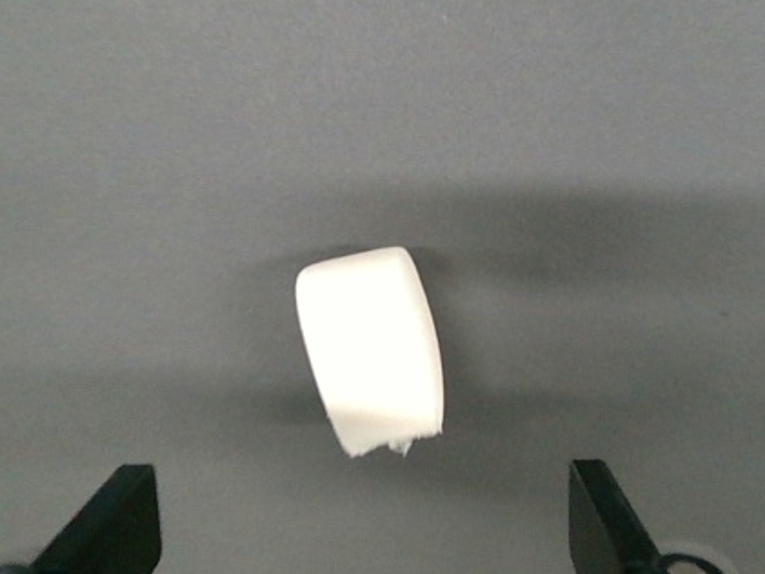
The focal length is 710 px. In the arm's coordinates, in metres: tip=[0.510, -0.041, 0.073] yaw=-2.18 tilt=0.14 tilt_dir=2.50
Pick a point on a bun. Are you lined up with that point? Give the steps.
Bun: at (369, 347)
Where the gripper would land: (376, 416)
Offset right in the image ≈ -0.001 m
Offset up in the image ≈ 0.021 m
Image right, in the arm's axes = (cos(yaw), sin(yaw)) = (cos(-2.18), sin(-2.18)) = (-0.572, -0.820)
Image up, in the arm's axes = (-sin(yaw), cos(yaw)) = (0.820, -0.572)
Move = offset right × image right + offset up × image up = -0.001 × (-0.572, -0.820) + 0.021 × (0.820, -0.572) = (0.018, -0.011) m
Target = tip + move = (0.510, -0.041) + (0.018, -0.011) = (0.528, -0.052) m
Distance to move = √(0.018² + (-0.011)²) = 0.021 m
Lined up (within 0.02 m)? 0.021 ≥ 0.02, so no
